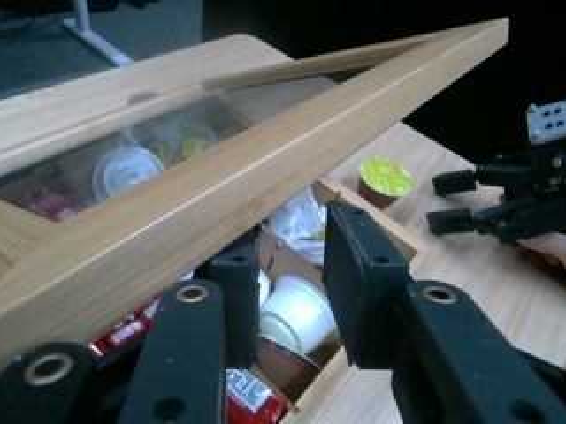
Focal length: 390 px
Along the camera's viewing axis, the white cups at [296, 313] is 22.9 centimetres out.
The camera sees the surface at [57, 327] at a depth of 6.2 centimetres.
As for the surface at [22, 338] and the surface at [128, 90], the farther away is the surface at [128, 90].
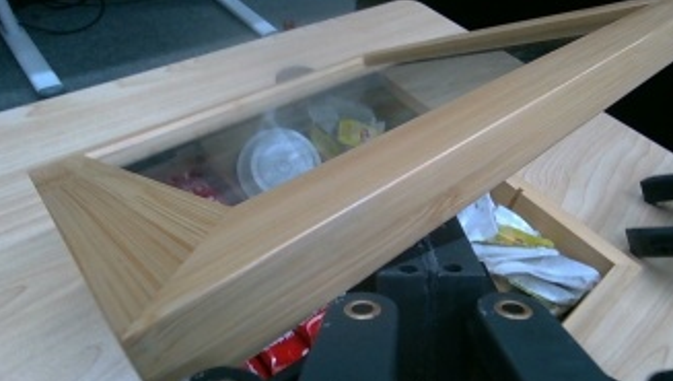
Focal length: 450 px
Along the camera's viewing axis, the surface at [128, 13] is 185.6 centimetres out.
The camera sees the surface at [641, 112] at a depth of 80.9 centimetres.
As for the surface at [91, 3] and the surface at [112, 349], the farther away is the surface at [91, 3].
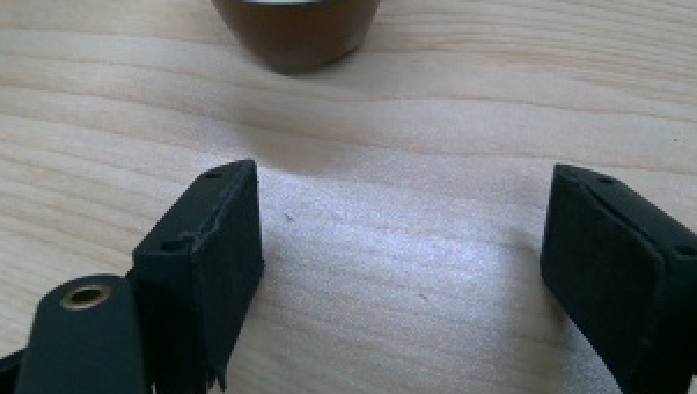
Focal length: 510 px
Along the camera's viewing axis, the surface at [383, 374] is 9.8 centimetres out.
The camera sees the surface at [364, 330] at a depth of 10.2 centimetres.
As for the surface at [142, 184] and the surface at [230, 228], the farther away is the surface at [142, 184].
